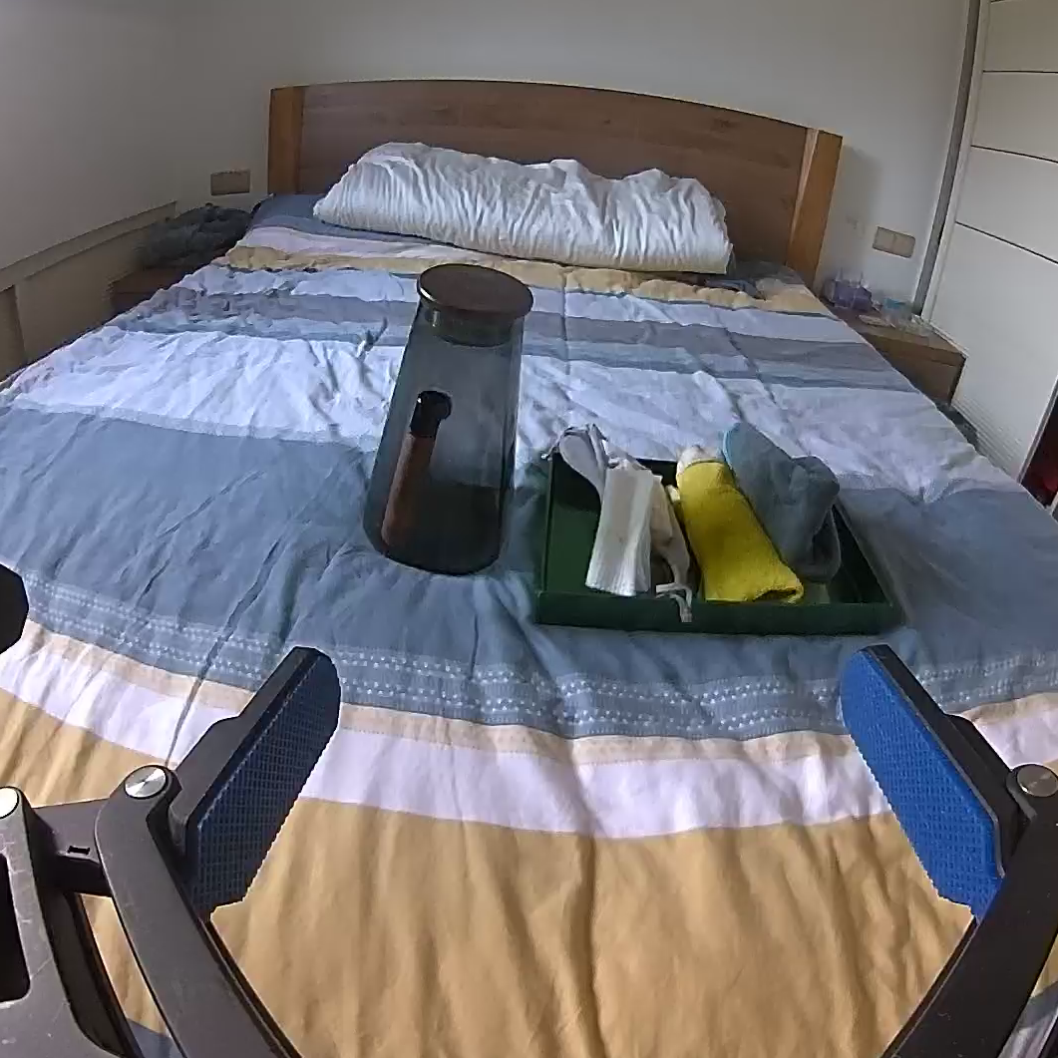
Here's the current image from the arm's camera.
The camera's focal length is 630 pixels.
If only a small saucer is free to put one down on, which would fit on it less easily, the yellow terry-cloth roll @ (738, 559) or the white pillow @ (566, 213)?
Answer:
the white pillow
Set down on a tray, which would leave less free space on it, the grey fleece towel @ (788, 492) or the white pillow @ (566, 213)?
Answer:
the white pillow
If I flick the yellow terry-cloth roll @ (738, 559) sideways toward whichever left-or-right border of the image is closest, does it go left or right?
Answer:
right
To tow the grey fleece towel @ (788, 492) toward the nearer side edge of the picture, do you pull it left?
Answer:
no
